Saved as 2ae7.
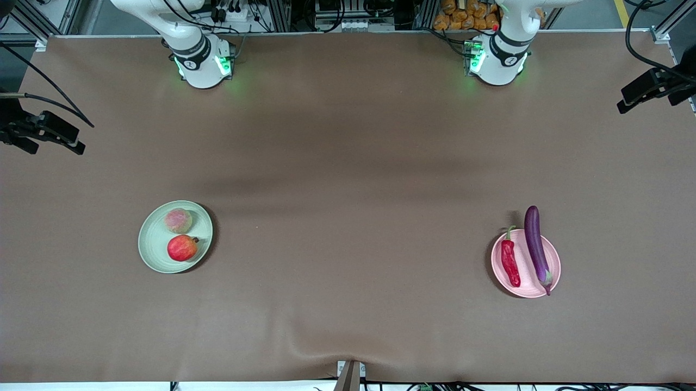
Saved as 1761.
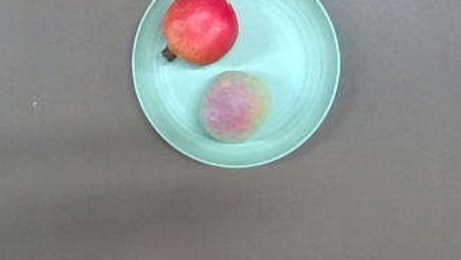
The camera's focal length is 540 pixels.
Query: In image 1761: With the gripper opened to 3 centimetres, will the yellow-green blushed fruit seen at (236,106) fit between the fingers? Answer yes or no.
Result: No.
